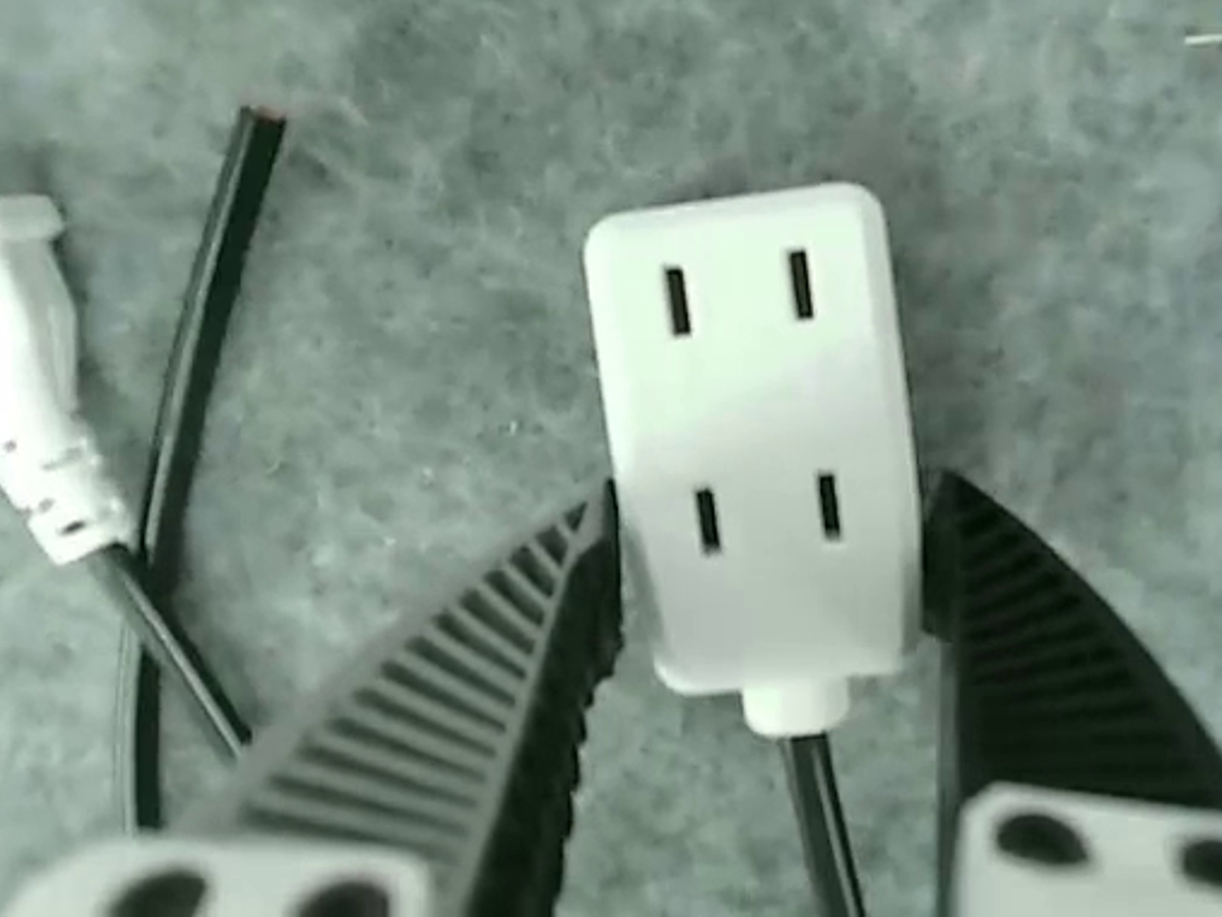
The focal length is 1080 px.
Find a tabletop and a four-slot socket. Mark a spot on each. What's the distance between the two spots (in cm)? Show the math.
Tabletop: pixel (1177, 123), depth ≈ 12.2 cm
Four-slot socket: pixel (744, 367), depth ≈ 10.4 cm
Difference in the image plane ≈ 5.6 cm
Depth difference = 12.2 − 10.4 = 1.8 cm
Straight-line distance = √(difference in the image plane² + depth difference²) = √(5.6² + 1.8²) = 5.9 cm
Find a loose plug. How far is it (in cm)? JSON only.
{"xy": [22, 367], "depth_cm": 12.6}
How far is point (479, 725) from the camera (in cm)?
8.7
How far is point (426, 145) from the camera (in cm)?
12.3
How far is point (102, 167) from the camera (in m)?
0.123
